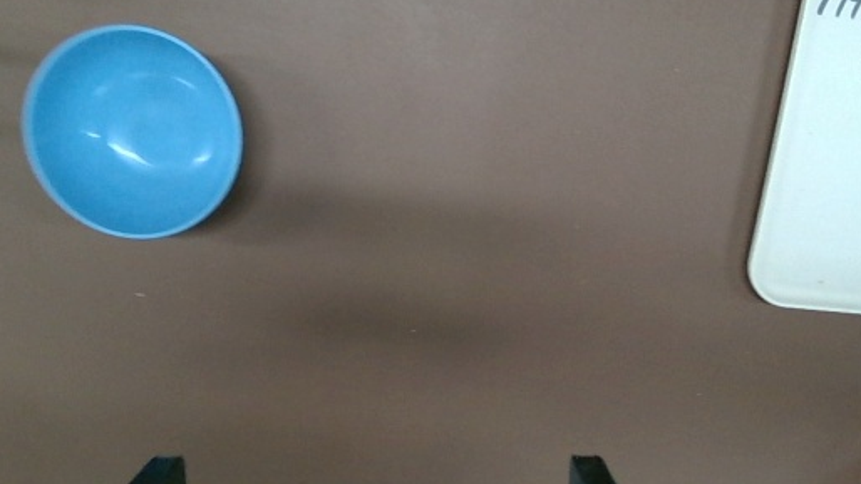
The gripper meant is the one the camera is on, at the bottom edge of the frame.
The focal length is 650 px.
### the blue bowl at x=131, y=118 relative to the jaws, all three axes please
left 18.9 cm; up 11.1 cm; forward 28.9 cm

